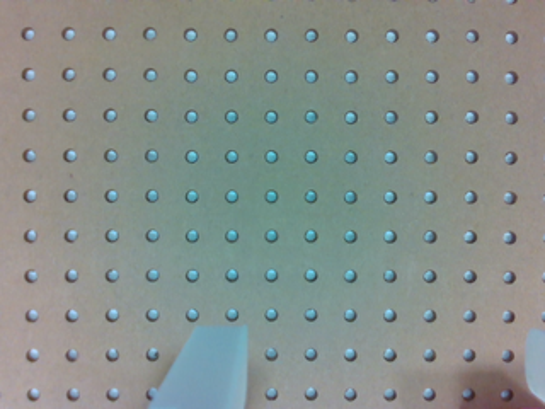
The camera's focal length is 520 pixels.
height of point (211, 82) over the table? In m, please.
0.000
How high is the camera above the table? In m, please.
0.325
